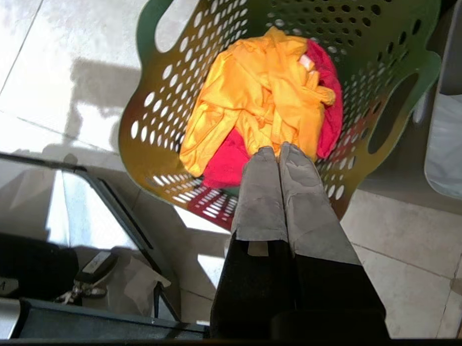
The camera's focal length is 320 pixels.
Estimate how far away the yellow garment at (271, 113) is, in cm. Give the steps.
True span: about 21.5 cm
Edges: (201, 91), (320, 129)
Apparent span = sqrt((320 - 201)^2 + (129 - 91)^2) = 125 px
Distance from the camera = focal length * true span / apparent span = 320 * 21.5 / 125 = 55.0 cm
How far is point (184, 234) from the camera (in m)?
0.657
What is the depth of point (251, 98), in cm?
52.9
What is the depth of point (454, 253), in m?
0.676
